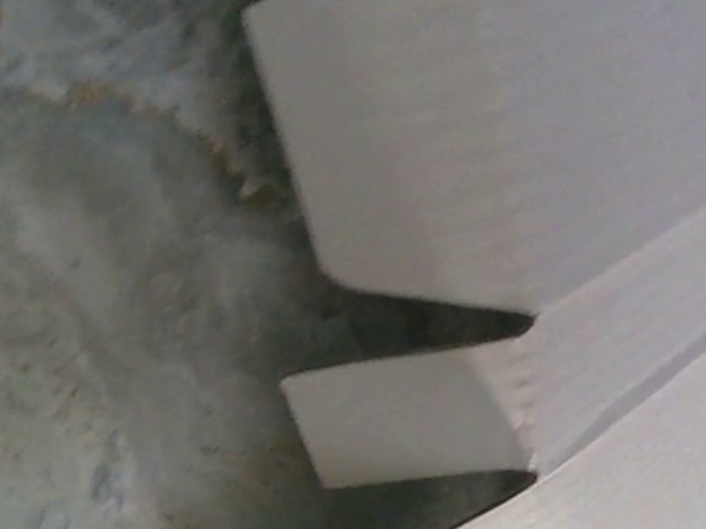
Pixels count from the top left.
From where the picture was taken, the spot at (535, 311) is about 10.3 cm away.
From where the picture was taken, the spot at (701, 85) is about 11.3 cm away.
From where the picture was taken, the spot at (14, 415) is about 10.0 cm away.
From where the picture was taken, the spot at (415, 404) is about 10.9 cm away.
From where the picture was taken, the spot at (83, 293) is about 10.0 cm away.
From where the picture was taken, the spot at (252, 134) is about 10.6 cm away.
